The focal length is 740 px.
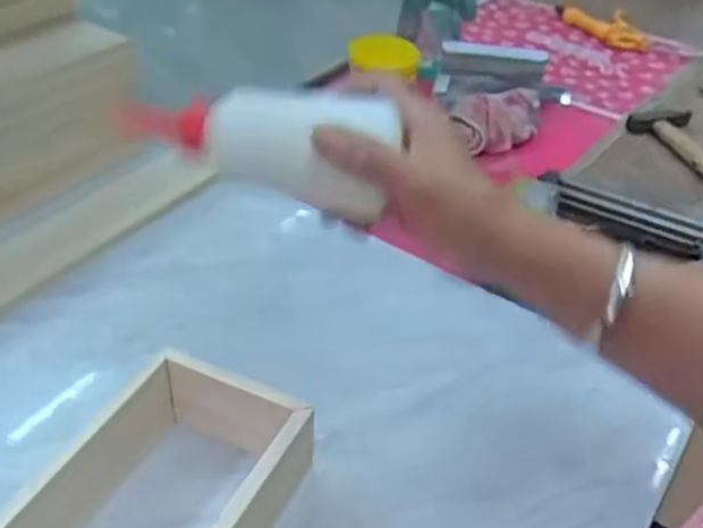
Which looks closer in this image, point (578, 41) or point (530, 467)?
point (530, 467)

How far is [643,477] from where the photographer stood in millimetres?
452

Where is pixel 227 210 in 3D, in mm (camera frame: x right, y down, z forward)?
(-100, -43, 600)

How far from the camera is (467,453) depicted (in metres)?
0.465

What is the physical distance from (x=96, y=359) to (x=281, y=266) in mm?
154

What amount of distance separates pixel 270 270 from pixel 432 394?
0.557 feet

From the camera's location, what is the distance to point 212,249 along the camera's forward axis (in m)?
0.592

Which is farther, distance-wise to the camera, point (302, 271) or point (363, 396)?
point (302, 271)

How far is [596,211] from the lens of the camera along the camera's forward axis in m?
0.654

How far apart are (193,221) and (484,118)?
335 millimetres

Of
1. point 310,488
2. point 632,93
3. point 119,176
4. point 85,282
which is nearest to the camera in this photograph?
point 310,488

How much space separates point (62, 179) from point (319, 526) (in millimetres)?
387

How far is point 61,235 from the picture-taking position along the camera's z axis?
0.588 meters

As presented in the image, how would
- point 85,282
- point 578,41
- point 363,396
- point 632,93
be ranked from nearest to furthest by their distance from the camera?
point 363,396 < point 85,282 < point 632,93 < point 578,41

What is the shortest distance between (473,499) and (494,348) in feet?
0.410

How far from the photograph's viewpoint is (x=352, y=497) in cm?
43.7

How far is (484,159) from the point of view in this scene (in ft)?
2.496

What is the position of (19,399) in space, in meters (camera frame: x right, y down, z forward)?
(-0.215, 0.088, 0.485)

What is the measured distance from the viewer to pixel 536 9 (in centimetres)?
111.1

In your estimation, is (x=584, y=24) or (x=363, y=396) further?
(x=584, y=24)

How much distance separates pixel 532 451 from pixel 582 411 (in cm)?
5.0

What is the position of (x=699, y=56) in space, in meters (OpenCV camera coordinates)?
(0.472, -0.283, 1.003)

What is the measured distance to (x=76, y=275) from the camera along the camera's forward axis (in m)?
0.568
